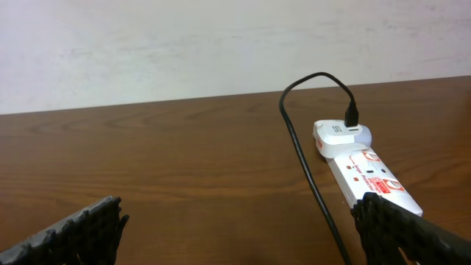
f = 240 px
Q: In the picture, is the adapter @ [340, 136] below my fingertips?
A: No.
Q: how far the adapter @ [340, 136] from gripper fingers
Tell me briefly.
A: approx 10.9 in
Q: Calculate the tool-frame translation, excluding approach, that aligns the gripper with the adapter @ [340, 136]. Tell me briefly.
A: Go 5.7 in right and 2.8 in down.
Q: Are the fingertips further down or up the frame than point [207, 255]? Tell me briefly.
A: In the frame, the fingertips appear further up.
